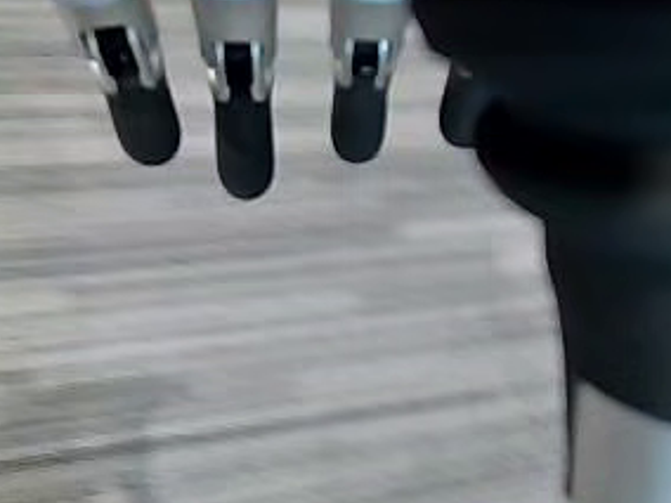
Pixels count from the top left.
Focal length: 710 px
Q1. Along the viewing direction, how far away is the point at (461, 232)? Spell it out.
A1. Twenty-six inches.

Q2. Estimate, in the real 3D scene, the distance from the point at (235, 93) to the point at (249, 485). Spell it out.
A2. Seventeen inches.

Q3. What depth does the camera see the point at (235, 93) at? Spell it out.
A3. Six inches.

